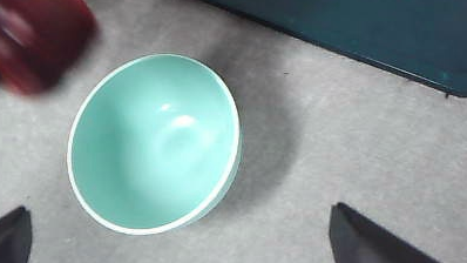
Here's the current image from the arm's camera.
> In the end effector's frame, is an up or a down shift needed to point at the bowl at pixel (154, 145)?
down
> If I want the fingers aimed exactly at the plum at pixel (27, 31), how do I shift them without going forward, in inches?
2.3 inches left / 0.9 inches up
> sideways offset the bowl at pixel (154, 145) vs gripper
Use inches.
0.8 inches left
